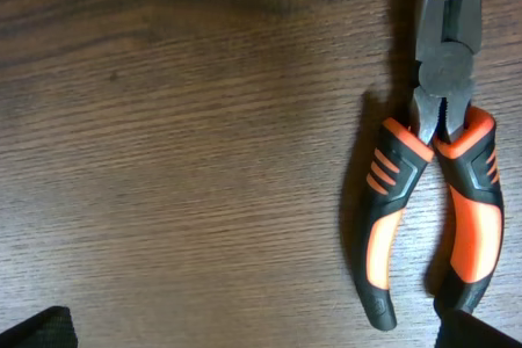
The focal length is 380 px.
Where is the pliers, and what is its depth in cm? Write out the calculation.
Location: (450, 122)
Edges: (375, 147), (496, 167)
Size in pixels = sqrt((496 - 375)^2 + (167 - 147)^2) = 123 px
Physical size ≈ 3.9 cm
Distance = focal length * physical size / size in pixels = 380 * 3.9 / 123 = 12.0 cm
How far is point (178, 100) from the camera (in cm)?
13.2
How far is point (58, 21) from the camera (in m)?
0.12
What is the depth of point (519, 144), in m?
0.14
